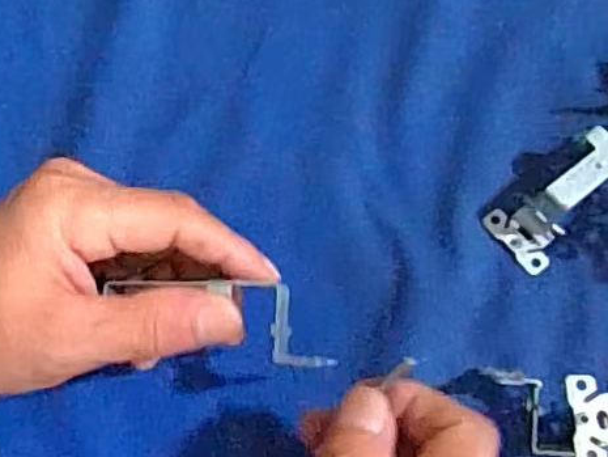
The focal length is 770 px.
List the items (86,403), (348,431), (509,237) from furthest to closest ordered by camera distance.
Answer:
(509,237) → (86,403) → (348,431)

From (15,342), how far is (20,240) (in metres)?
0.034

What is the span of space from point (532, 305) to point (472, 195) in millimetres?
56

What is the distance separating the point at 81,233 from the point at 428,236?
0.158 m

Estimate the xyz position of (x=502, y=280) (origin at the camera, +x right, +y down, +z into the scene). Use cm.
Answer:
(8.6, 2.3, 33.8)

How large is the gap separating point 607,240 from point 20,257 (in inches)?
9.63

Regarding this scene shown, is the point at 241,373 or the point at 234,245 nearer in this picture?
the point at 234,245

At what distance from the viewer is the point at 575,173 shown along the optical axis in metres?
0.324

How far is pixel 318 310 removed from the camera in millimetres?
337

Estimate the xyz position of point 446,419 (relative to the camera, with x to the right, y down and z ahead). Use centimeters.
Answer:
(4.4, 5.9, 24.0)

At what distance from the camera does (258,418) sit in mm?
315

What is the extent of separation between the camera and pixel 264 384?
31.9 centimetres

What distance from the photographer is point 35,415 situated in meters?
0.312

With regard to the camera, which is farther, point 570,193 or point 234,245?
point 570,193

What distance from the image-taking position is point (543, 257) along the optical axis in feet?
1.111

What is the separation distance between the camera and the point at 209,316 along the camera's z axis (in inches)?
10.45

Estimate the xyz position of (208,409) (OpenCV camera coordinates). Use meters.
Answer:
(-0.039, 0.074, 0.315)

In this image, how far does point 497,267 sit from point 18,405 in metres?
0.211

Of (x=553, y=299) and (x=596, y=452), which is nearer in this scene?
(x=596, y=452)

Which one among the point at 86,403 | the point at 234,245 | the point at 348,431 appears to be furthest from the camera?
the point at 86,403

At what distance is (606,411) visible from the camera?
0.289 meters

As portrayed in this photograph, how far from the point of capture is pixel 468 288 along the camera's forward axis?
1.104 feet
